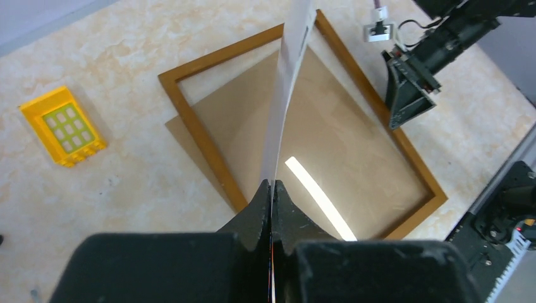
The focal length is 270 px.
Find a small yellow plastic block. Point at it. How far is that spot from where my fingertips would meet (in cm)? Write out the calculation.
Where the fingertips would meet: pixel (272, 187), depth ≈ 14.9 cm
Small yellow plastic block: pixel (71, 139), depth ≈ 40.6 cm
Ahead = object depth - fingertip depth = 40.6 - 14.9 = 25.7 cm
Right of the fingertips ≈ -30.1 cm
Down from the fingertips ≈ -3.8 cm
Distance = √(ahead² + right² + down²) = √(25.7² + (-30.1)² + (-3.8)²) = 39.8 cm
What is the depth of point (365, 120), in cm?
51.5
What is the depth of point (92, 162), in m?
0.406
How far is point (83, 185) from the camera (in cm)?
39.6
